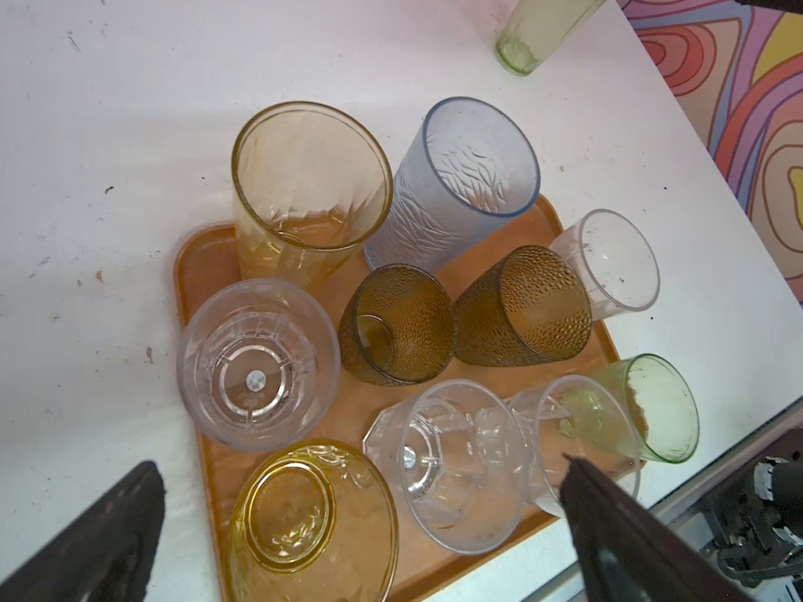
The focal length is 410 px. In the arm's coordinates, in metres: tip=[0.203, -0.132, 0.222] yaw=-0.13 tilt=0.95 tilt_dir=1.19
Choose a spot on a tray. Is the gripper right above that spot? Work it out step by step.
Tray: at (430, 567)
Spot straight below the gripper: (251, 472)
Error right in the image ≈ 0.129 m
Error up in the image ≈ -0.059 m
Image right, in the arm's axes = (cos(yaw), sin(yaw)) = (cos(-0.13), sin(-0.13)) = (0.992, -0.130)
Image up, in the arm's axes = (-sin(yaw), cos(yaw)) = (0.130, 0.992)
Move = error right × image right + error up × image up = 0.129 × (0.992, -0.130) + (-0.059) × (0.130, 0.992) = (0.120, -0.075) m
Target = tip + move = (0.203, -0.132) + (0.120, -0.075) = (0.323, -0.207) m
Length of the move = √(0.120² + (-0.075)²) = 0.142 m
Lined up (within 0.02 m)? 0.142 ≥ 0.02, so no
